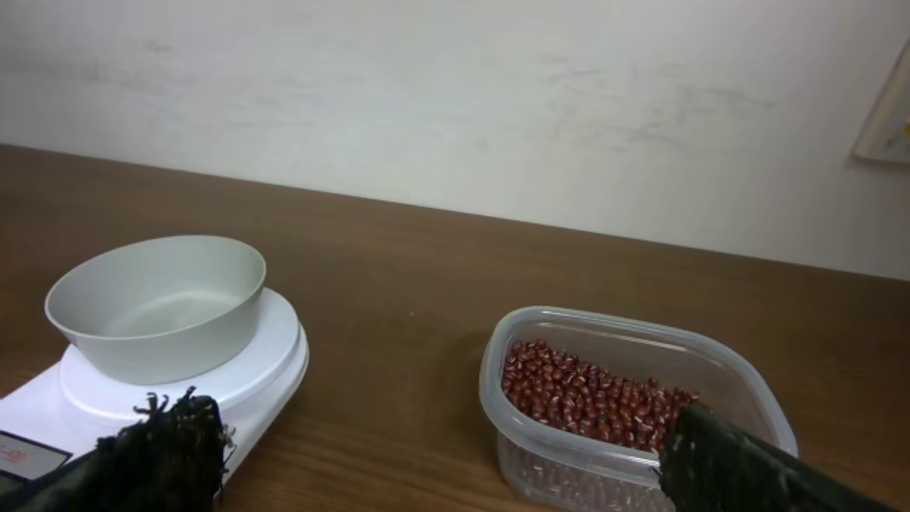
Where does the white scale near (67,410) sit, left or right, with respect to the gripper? Left.
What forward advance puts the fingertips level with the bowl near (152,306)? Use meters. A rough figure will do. 0.21 meters from the fingertips.
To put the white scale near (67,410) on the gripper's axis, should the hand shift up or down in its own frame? Move down.
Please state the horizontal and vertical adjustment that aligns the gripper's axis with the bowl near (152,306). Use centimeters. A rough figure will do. Move 22 centimeters to the left and 10 centimeters down.
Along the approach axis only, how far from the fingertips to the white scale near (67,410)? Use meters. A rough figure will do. 0.13 meters or so.
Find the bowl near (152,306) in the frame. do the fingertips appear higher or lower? In the frame, the fingertips appear lower than the bowl near (152,306).
